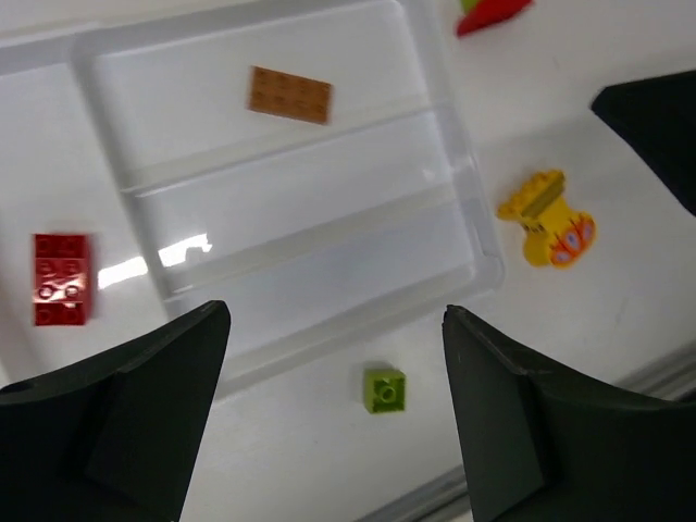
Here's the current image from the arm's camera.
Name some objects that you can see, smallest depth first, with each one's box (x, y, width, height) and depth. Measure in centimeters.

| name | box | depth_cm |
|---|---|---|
| red toy piece | [33, 234, 59, 92] | 29.0 |
| white plastic tray | [0, 0, 502, 397] | 31.4 |
| brown toy brick | [248, 66, 85, 58] | 33.1 |
| green toy block | [363, 370, 43, 44] | 36.6 |
| yellow toy figure | [497, 170, 100, 99] | 38.9 |

